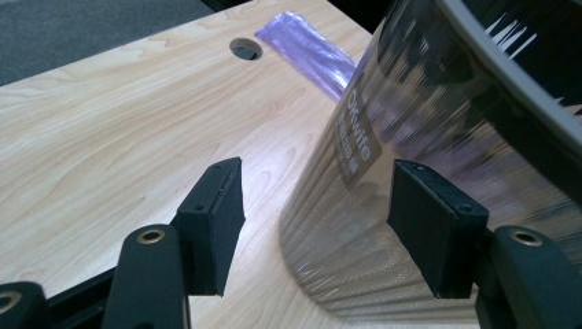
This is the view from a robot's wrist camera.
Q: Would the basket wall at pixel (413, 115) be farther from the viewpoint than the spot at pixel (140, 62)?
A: No
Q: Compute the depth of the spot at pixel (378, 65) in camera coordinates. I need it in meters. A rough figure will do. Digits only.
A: 0.13
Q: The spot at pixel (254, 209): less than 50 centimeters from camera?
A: Yes
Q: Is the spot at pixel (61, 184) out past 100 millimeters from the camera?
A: Yes
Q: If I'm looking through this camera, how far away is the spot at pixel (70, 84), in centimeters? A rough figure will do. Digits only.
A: 33
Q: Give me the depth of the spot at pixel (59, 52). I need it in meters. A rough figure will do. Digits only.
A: 1.11
